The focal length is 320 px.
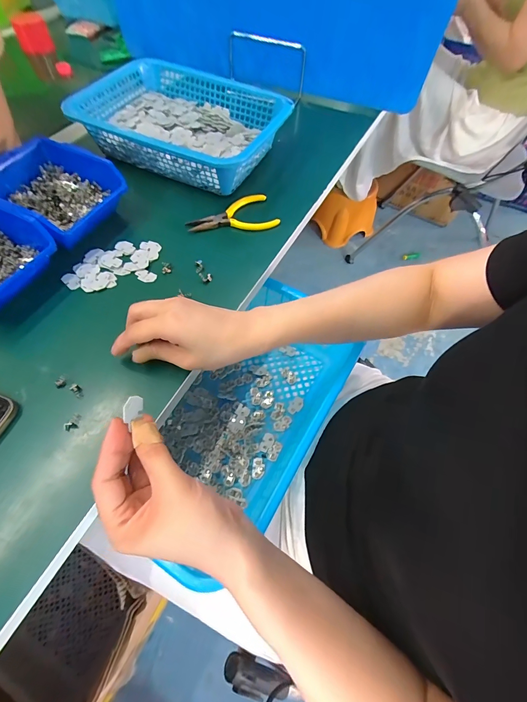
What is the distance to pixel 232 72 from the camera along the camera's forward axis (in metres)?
0.665

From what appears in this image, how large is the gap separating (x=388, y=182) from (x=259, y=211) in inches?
52.04

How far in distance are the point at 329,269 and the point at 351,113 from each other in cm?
86.2

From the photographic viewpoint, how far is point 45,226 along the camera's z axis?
0.342m

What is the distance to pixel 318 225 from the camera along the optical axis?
4.815ft

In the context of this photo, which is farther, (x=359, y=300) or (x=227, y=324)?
(x=359, y=300)

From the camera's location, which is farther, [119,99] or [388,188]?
[388,188]

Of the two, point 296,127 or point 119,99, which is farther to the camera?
point 296,127

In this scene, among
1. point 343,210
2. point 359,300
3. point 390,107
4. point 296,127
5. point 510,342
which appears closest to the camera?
point 510,342

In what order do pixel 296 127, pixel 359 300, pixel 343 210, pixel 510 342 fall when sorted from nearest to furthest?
pixel 510 342, pixel 359 300, pixel 296 127, pixel 343 210

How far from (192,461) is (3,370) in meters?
0.233

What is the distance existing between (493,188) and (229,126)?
90.9 cm

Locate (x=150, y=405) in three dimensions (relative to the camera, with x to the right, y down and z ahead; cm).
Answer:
(-11.3, 5.5, 31.6)

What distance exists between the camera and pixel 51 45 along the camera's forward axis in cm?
73.8

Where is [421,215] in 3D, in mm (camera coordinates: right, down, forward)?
(815, -698, 1629)

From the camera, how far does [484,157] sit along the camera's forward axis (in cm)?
102.1

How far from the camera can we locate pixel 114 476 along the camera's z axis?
22.0 centimetres

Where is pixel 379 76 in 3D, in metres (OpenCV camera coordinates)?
(0.278, -0.660, 0.759)

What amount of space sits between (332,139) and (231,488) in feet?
2.164

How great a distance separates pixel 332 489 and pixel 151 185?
53.3 cm

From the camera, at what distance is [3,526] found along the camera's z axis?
0.827 feet

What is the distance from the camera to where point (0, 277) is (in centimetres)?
35.0

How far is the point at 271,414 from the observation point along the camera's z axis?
44.5 cm
